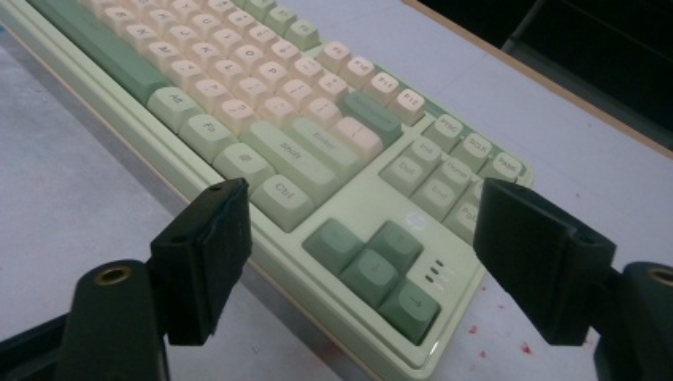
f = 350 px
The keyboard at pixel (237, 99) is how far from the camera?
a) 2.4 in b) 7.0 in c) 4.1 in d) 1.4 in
b
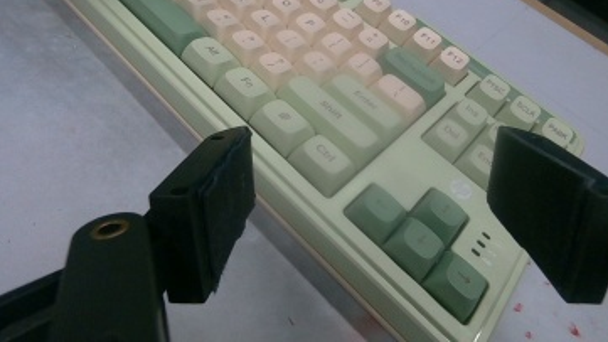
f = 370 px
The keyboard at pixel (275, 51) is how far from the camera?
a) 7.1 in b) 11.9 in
a
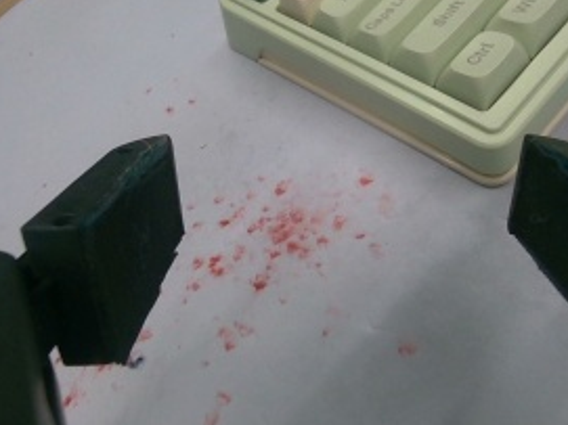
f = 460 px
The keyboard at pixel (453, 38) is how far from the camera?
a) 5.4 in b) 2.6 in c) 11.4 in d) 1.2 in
a
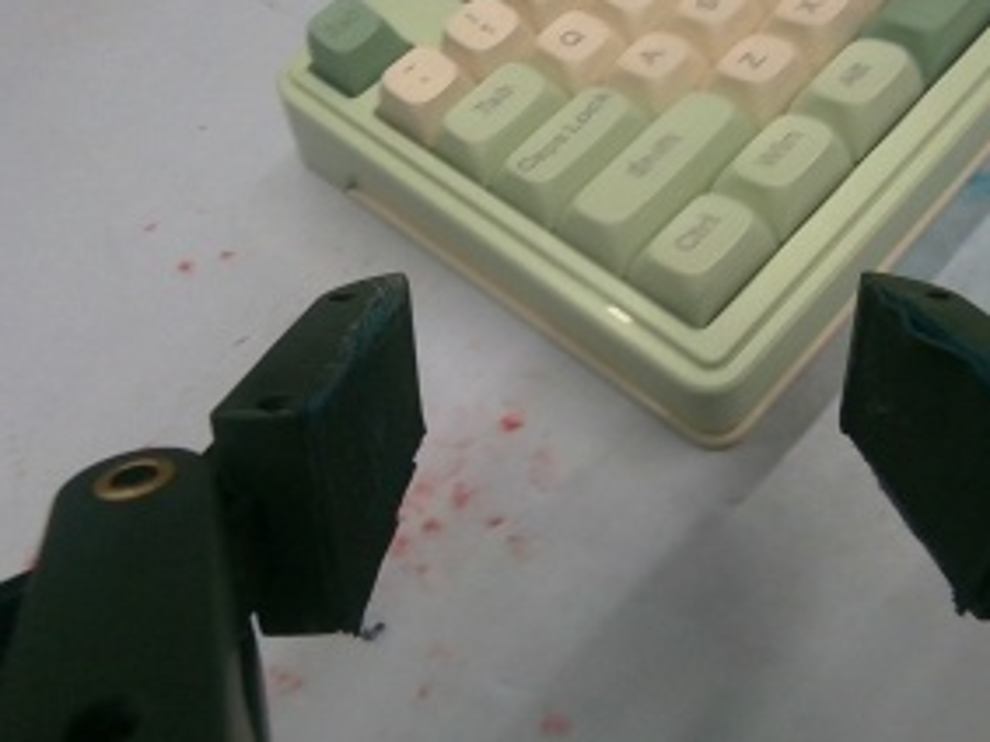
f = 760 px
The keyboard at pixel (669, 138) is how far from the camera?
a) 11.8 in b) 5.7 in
b
